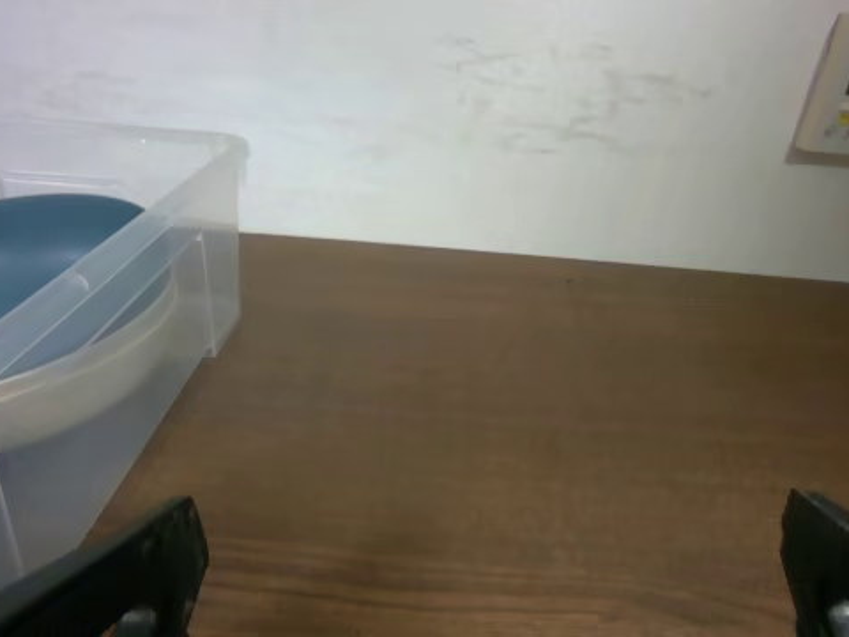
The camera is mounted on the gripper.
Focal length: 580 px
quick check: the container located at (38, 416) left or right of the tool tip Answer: left
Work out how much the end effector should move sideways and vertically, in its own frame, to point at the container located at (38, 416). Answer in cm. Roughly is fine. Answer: left 18, down 6
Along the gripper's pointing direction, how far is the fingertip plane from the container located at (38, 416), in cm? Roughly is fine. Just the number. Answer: 12
